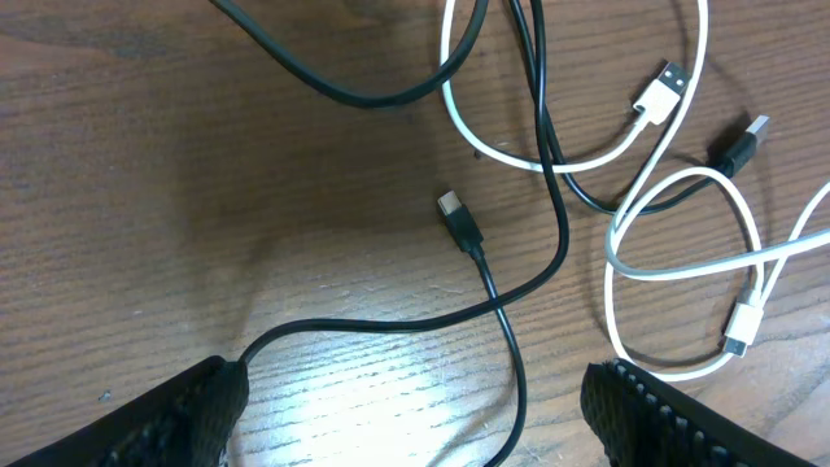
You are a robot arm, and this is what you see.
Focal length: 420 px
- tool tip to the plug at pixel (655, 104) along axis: 4.5 inches.
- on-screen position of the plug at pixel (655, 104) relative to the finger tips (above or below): Above.
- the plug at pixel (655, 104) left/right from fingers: Right by 4.0 inches.
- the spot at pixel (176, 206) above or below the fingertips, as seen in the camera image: Above.
